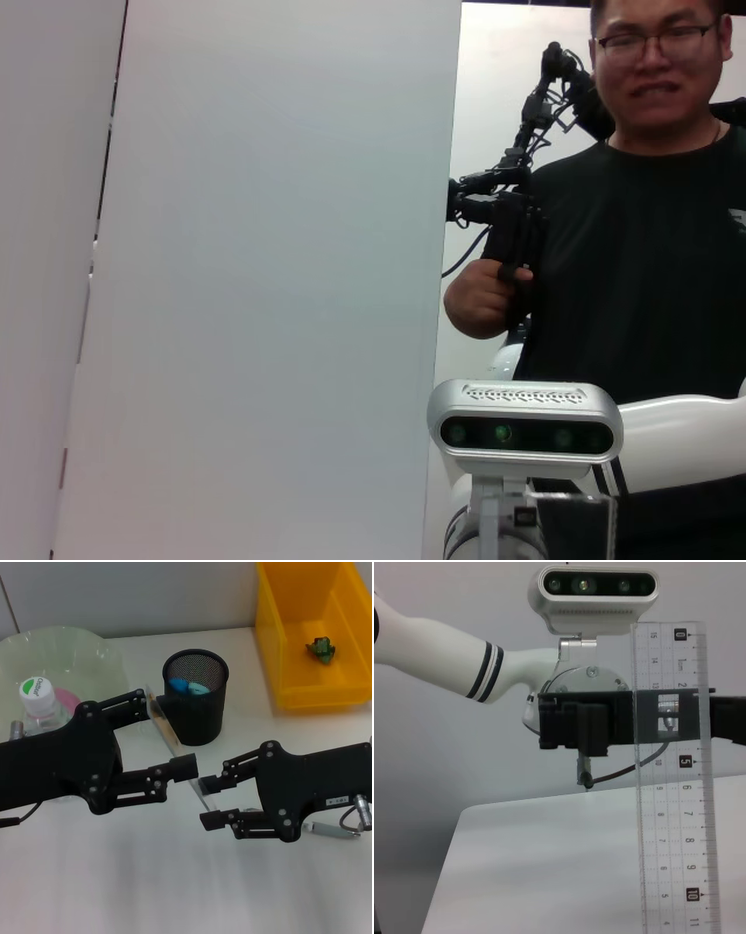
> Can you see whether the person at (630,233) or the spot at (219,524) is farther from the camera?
person at (630,233)
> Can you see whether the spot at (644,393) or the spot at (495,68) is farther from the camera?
spot at (495,68)
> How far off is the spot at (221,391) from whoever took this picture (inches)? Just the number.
31.5
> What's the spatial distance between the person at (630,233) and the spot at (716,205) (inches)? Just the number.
4.1
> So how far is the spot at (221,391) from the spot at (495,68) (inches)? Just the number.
101.0
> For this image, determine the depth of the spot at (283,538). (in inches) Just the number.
30.5
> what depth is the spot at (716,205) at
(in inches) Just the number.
34.2
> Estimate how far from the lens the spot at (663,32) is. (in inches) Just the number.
33.7
